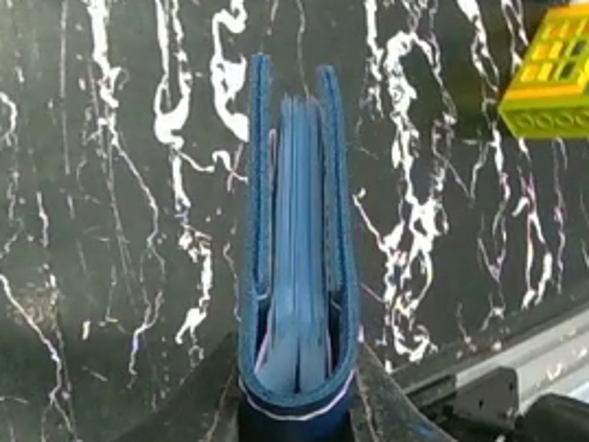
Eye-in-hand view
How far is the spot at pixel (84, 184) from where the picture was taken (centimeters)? 40.2 centimeters
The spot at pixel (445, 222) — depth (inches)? 23.3 inches
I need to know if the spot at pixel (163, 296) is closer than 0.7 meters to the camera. Yes
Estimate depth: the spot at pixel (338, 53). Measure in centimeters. 51.3 centimeters
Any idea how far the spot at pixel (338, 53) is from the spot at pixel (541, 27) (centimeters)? 22.4 centimeters
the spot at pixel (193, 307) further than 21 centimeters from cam Yes
